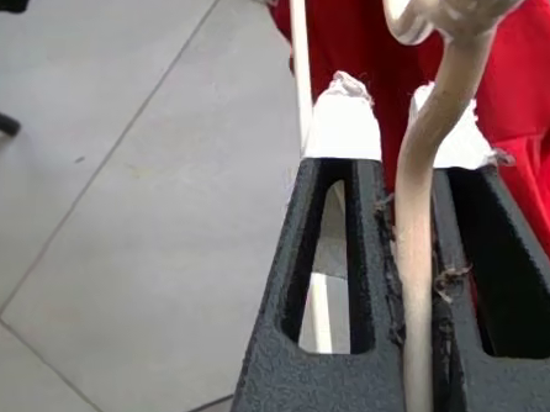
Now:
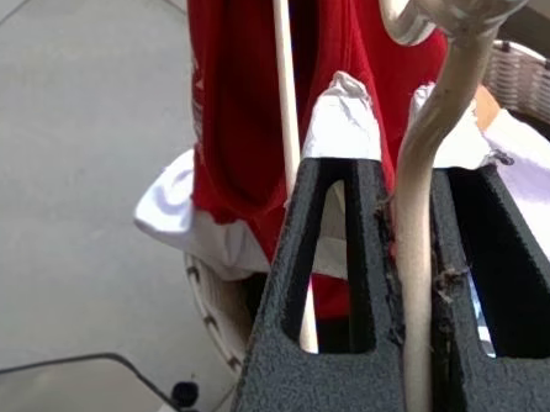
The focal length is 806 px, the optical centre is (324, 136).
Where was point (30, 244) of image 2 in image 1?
[228, 276]
